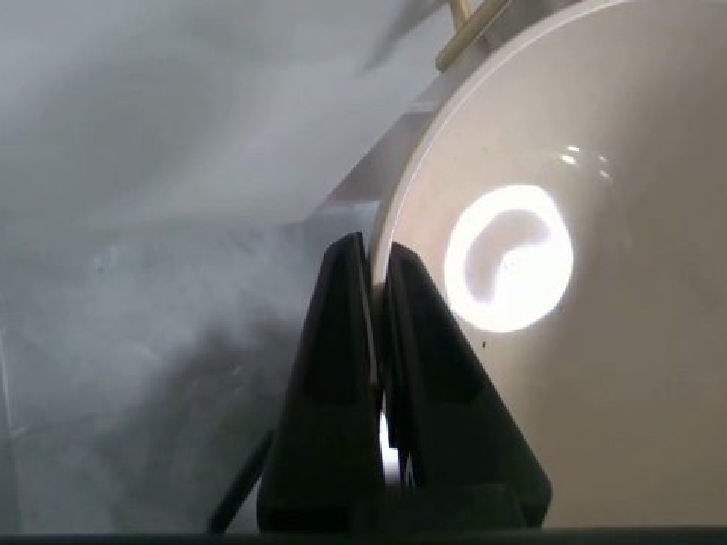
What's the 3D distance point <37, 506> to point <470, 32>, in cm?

approximately 73.8 cm

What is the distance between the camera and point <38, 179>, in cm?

approximately 35.2 cm

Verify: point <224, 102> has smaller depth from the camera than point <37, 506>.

yes

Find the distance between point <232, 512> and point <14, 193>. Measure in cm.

approximately 37.4 cm

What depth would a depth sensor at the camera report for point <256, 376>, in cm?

approximately 74.5 cm

